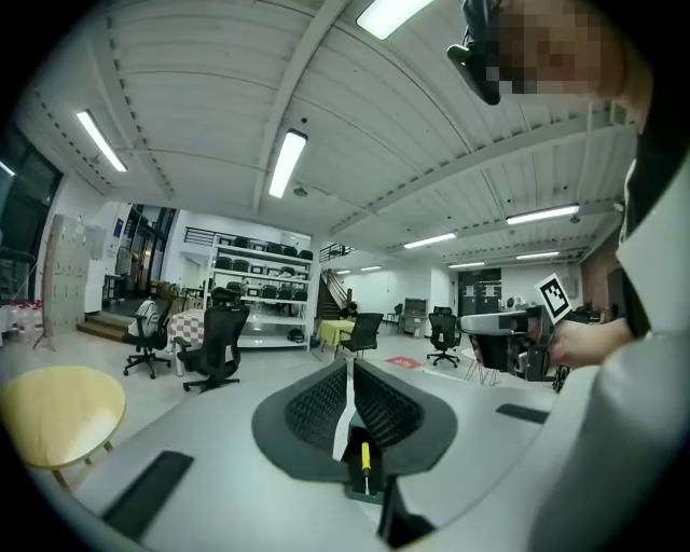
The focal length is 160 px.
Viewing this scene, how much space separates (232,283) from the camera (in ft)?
8.657

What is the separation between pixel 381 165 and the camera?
76.13 inches

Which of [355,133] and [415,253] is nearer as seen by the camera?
[355,133]

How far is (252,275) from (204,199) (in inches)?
81.93

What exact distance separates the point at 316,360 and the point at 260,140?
3.509 metres

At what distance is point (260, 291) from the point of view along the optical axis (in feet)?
9.589

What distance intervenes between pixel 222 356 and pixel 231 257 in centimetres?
244.3

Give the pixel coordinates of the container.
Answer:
[358, 487]

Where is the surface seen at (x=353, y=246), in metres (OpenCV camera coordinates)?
(0.170, -0.984, 4.697)

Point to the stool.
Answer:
[59,410]

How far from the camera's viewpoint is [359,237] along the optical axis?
4680 mm

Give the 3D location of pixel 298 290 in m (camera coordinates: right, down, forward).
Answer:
(-1.020, 0.220, 3.305)

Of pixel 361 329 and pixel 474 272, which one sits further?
pixel 474 272

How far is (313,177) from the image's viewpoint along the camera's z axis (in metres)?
2.273

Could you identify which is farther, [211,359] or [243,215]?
[243,215]

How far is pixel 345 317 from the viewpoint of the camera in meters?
4.462

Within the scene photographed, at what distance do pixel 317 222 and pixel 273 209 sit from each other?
1097 millimetres

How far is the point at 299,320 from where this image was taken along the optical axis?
3.522 metres

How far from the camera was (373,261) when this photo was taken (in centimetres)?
564.0
